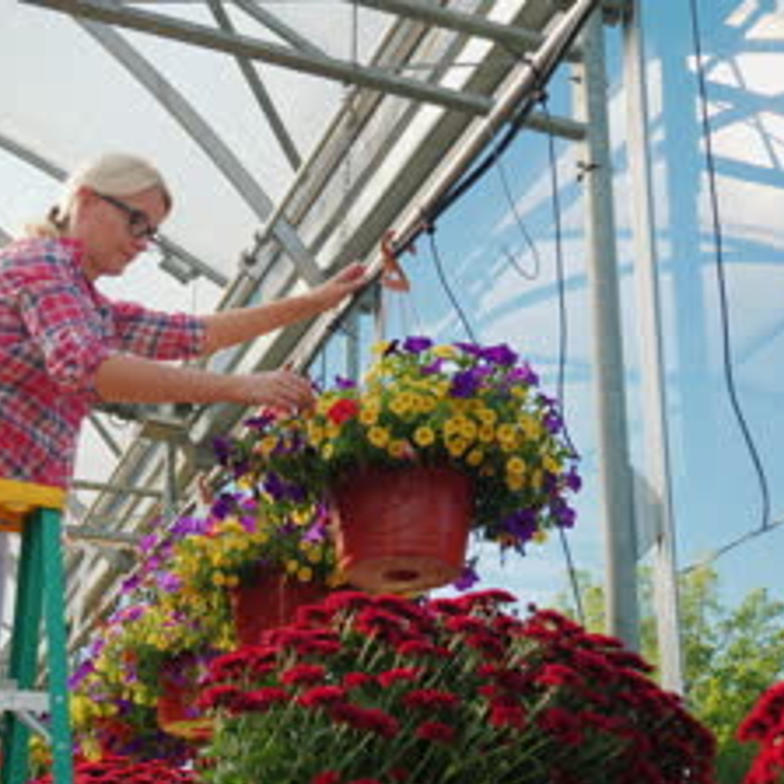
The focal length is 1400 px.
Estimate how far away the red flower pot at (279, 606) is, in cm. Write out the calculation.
Edge pixels: (236, 640), (329, 586)
Actual size ≈ 24.6 cm
Size in the image = √((329 - 236)² + (640 - 586)²) = 108 px
Distance from the camera = focal length · actual size / size in the image = 1400 · 24.6 / 108 = 318.9 cm
